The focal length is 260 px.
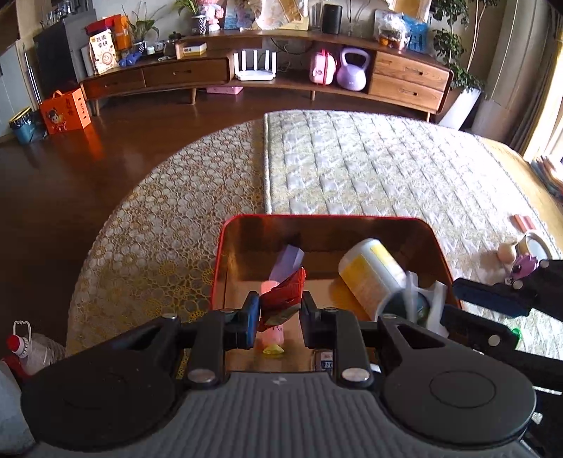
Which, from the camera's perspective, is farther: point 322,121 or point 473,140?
point 473,140

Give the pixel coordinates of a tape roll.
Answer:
(535, 247)

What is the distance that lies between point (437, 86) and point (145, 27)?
2.009 meters

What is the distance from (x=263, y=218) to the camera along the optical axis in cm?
21.1

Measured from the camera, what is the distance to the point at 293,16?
1185 mm

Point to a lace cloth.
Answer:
(158, 218)

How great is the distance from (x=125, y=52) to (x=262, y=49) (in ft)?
3.373

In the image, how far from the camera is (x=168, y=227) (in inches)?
11.14

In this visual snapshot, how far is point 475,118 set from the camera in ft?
4.573

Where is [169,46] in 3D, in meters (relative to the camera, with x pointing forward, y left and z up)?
(1.211, 0.670, 1.152)

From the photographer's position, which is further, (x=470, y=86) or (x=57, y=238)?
(x=470, y=86)

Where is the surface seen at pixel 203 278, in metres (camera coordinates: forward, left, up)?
(0.245, 0.072, -0.042)

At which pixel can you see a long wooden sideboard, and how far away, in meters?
[282,70], 1.505 meters

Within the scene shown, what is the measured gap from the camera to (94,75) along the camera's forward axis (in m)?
1.262

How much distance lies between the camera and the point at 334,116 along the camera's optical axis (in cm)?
42.2

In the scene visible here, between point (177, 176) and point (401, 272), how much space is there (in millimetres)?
299

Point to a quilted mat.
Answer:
[387,169]

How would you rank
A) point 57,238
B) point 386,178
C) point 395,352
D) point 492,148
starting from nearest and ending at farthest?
point 395,352
point 386,178
point 492,148
point 57,238

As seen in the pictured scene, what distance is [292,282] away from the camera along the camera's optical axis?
139 mm

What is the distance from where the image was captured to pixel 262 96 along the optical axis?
5.251 ft

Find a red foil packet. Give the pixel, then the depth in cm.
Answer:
(285, 296), 13.6 cm

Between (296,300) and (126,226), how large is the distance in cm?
24.8

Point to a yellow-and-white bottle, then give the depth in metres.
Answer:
(373, 271), 0.193 metres
